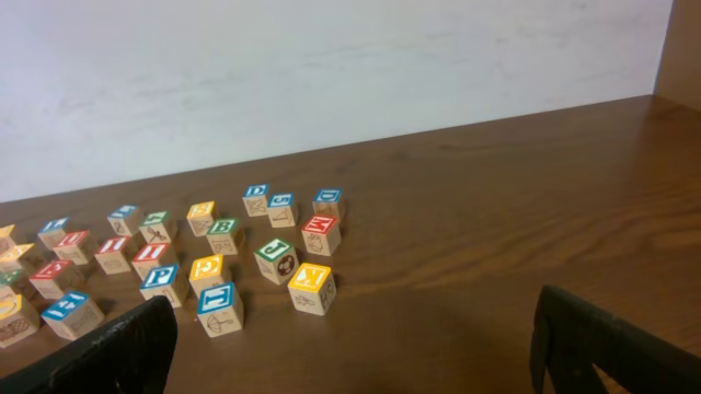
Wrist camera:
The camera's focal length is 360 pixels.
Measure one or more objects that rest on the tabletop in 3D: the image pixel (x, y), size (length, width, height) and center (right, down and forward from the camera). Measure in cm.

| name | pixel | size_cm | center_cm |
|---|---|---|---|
| wooden alphabet block | [220, 308] | [3.3, 2.8, 3.0] | [-11.1, 9.9, 30.9] |
| wooden alphabet block | [312, 288] | [3.1, 3.0, 3.0] | [-3.2, 8.3, 31.4] |

